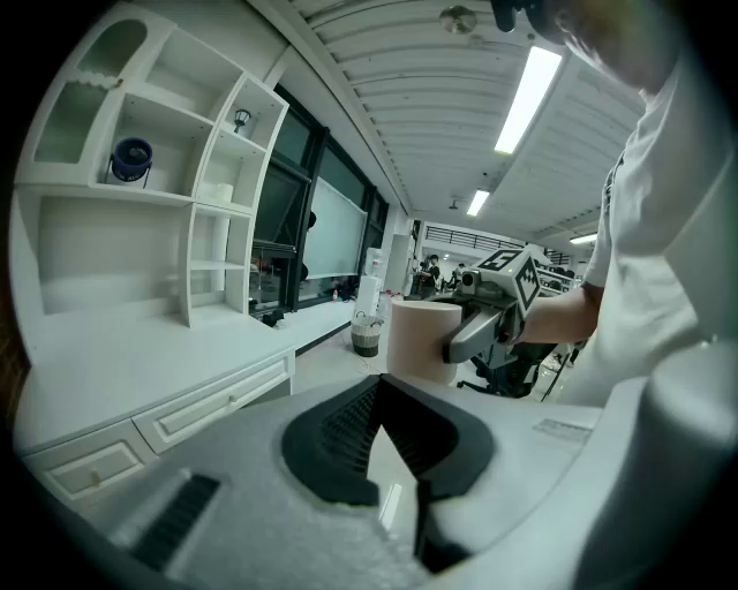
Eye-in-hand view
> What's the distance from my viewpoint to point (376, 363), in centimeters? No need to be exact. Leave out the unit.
195
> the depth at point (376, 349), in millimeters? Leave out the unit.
2102
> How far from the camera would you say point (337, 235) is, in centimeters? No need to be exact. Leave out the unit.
259
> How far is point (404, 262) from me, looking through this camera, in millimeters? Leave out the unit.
3970
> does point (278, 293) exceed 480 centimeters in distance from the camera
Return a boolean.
false
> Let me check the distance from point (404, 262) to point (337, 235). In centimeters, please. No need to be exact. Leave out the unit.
189
